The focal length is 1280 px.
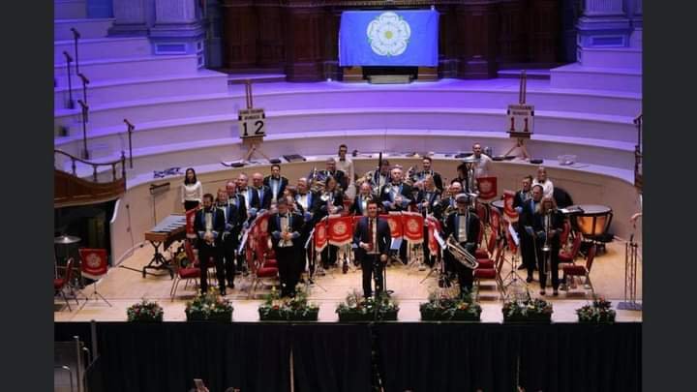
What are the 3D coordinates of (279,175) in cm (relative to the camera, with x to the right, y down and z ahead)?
(-117, -34, 2155)

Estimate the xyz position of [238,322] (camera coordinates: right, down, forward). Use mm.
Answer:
(-1546, 1785, 17984)

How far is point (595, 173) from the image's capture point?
75.0ft

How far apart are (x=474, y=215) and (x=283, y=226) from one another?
9.51 feet

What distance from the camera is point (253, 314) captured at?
60.8ft

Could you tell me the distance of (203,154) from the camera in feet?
81.0

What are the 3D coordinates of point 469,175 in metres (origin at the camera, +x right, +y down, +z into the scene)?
(2.15, -0.36, 22.62)

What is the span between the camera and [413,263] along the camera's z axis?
2142cm

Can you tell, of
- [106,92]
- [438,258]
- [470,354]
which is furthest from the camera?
[106,92]

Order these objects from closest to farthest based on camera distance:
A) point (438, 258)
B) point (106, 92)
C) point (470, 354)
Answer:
point (470, 354), point (438, 258), point (106, 92)

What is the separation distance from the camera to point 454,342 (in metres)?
17.7

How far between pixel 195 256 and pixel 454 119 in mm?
7724

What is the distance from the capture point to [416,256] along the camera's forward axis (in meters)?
21.8

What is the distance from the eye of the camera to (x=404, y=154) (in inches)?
995

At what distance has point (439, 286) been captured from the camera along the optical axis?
20.0 meters

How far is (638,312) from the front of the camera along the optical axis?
18469mm

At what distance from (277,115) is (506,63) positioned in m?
5.91

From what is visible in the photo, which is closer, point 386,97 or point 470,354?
point 470,354

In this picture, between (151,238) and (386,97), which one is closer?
(151,238)

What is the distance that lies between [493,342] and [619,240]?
5.55m

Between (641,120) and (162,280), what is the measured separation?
8.99m

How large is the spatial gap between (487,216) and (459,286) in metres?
3.20
